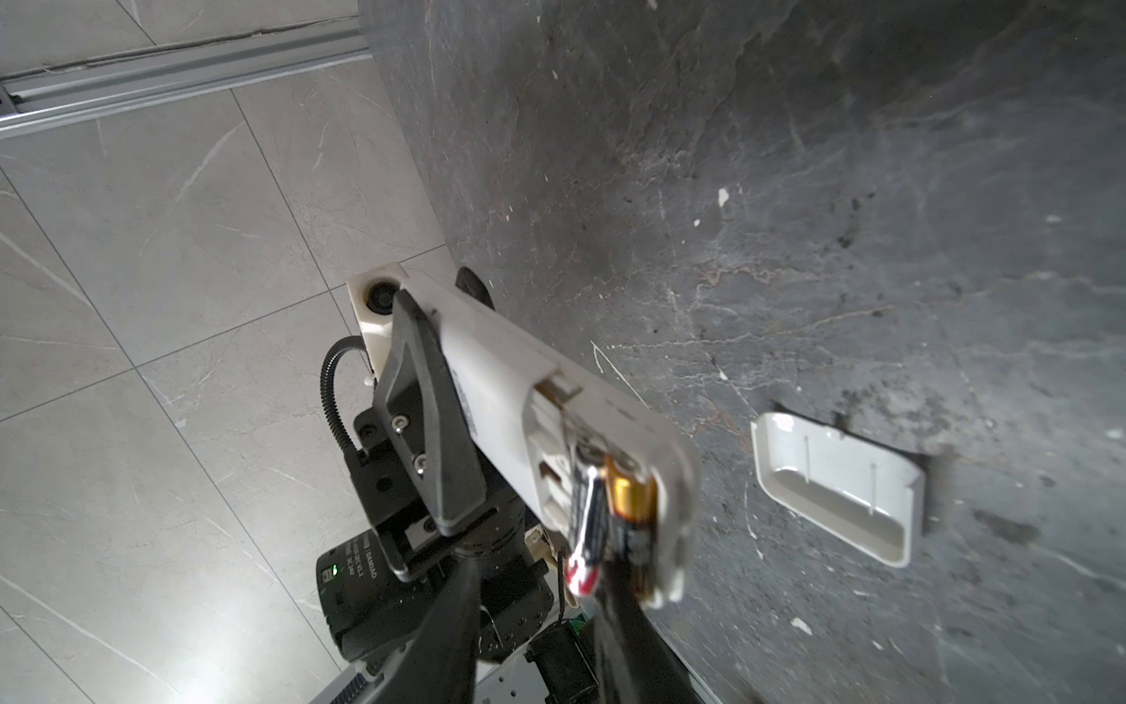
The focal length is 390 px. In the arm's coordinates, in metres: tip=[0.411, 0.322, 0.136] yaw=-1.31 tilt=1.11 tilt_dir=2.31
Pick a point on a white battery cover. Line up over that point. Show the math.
White battery cover: at (834, 481)
Going straight down, the gripper lands at: (849, 364)
Error right in the picture ~ 0.024 m, after correcting for the viewing angle (in raw pixels, the point is left of the landing spot)
Error up in the picture ~ -0.045 m
Picture right, in the arm's axes = (cos(yaw), sin(yaw)) = (cos(-1.31), sin(-1.31)) = (0.258, -0.966)
Picture up, in the arm's axes = (-sin(yaw), cos(yaw)) = (0.966, 0.258)
Move = error right * picture right + error up * picture up = 0.024 * (0.258, -0.966) + (-0.045) * (0.966, 0.258) = (-0.037, -0.035) m
New position = tip + move = (0.411, 0.322) + (-0.037, -0.035) = (0.374, 0.287) m
Length of the move = sqrt((-0.037)**2 + (-0.035)**2) = 0.051 m
Lined up before moving (within 0.02 m)? 0.051 >= 0.02, so no
